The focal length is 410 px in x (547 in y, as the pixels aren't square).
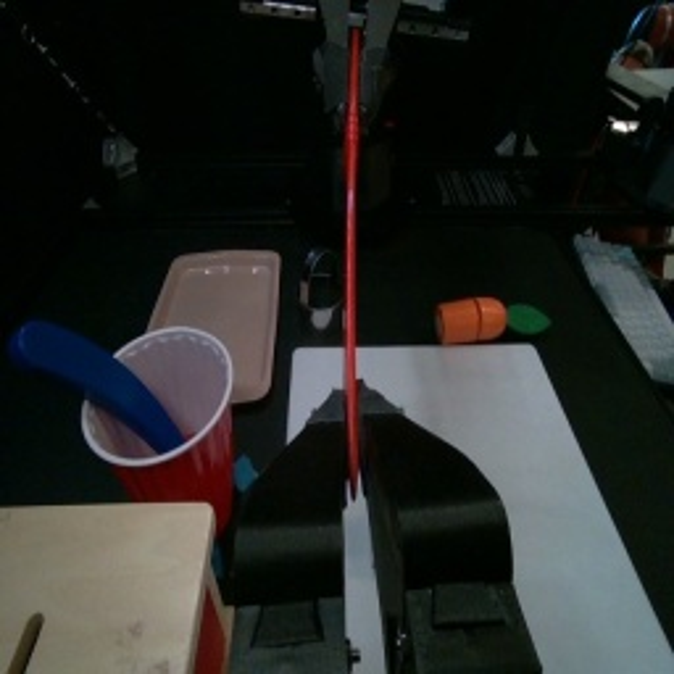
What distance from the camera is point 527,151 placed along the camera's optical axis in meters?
0.721

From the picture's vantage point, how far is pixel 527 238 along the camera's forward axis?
23.74 inches

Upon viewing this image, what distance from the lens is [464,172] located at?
72.1 cm

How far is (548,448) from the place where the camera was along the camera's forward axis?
0.362 meters

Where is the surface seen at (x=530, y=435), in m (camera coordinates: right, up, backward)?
(0.177, -0.068, -0.373)

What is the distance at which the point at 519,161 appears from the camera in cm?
70.3

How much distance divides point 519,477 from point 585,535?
56mm

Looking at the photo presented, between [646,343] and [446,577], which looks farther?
[646,343]

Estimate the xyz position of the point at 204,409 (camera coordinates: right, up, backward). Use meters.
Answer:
(-0.109, -0.043, -0.325)

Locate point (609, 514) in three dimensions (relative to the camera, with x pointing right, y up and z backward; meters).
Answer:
(0.215, -0.106, -0.320)

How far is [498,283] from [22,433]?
0.556m

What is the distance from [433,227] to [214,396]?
43.2 centimetres

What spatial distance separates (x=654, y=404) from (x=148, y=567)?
1.463 ft

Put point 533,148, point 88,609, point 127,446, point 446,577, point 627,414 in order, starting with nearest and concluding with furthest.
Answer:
point 446,577
point 88,609
point 127,446
point 627,414
point 533,148

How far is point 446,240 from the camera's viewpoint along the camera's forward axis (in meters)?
0.605

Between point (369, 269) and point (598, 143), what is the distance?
48.2 centimetres

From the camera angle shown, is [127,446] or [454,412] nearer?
[127,446]

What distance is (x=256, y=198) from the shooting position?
687 millimetres

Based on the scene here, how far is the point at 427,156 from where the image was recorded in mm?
726

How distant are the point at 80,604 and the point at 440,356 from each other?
356 mm

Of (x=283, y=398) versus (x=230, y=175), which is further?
(x=230, y=175)

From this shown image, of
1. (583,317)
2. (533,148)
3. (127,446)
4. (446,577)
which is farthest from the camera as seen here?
(533,148)

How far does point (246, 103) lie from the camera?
0.703 meters
